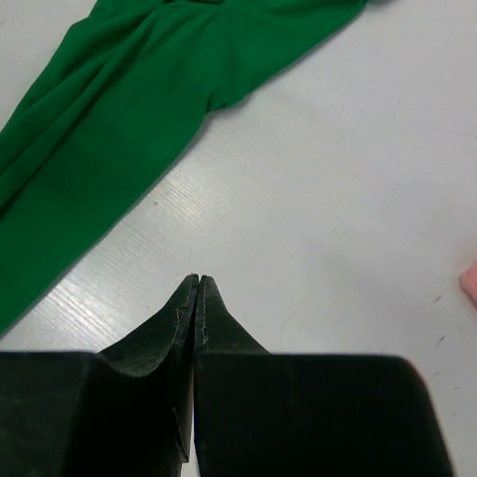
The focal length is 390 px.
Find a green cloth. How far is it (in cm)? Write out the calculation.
Location: (133, 79)
Opposite edges: (43, 73), (146, 189)
Size in the image = sqrt((146 - 43)**2 + (189 - 73)**2) = 155 px
Actual size ~ 14.7 cm
Distance = focal length * actual size / size in the image = 390 * 14.7 / 155 = 37.0 cm
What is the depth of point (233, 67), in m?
0.365
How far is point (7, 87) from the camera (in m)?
0.385
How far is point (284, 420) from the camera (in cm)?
3.0
